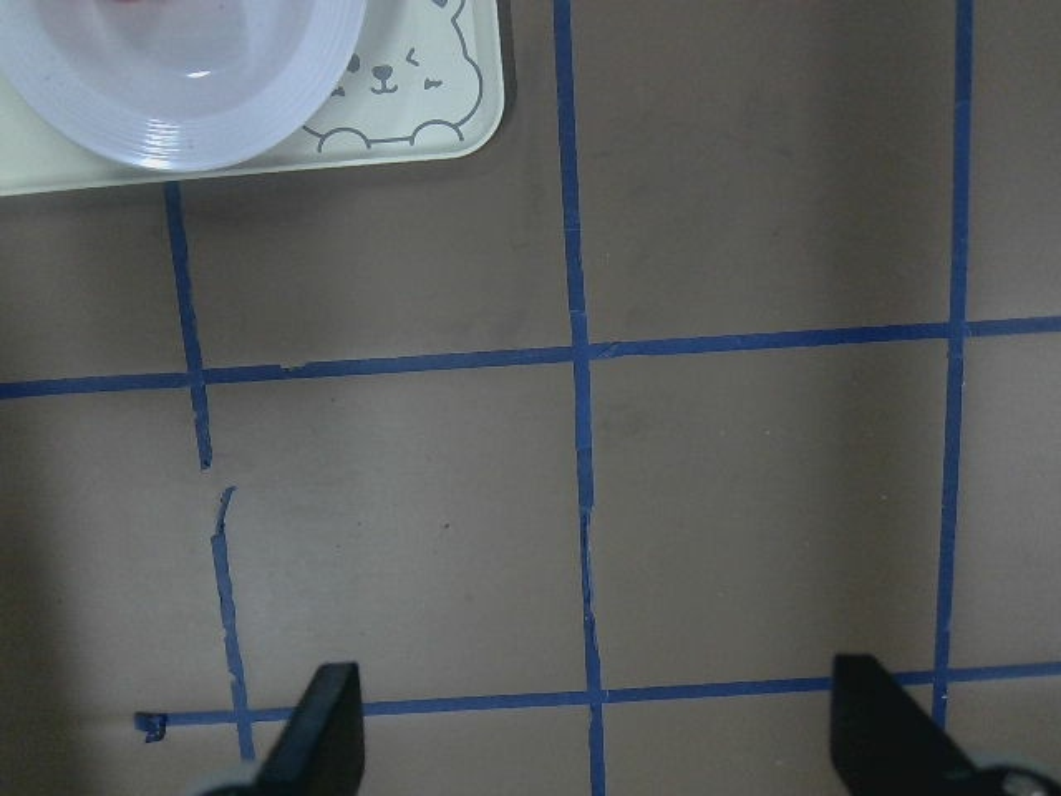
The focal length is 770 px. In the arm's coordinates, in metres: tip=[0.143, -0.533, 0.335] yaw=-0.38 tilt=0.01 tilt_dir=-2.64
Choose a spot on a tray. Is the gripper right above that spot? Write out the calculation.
Tray: pixel (456, 100)
Going straight down, the gripper lands at: (556, 428)
Gap right in the picture ≈ -0.055 m
Gap up in the picture ≈ 0.199 m
Picture right, in the arm's axes = (cos(yaw), sin(yaw)) = (cos(-0.38), sin(-0.38)) = (0.929, -0.371)
Picture up, in the arm's axes = (-sin(yaw), cos(yaw)) = (0.371, 0.929)
Move = gap right * picture right + gap up * picture up = -0.055 * (0.929, -0.371) + 0.199 * (0.371, 0.929) = (0.023, 0.205) m
New position = tip + move = (0.143, -0.533) + (0.023, 0.205) = (0.166, -0.328) m
Length of the move = sqrt(0.023^2 + 0.205^2) = 0.206 m
Lined up (within 0.02 m)? 0.206 >= 0.02, so no
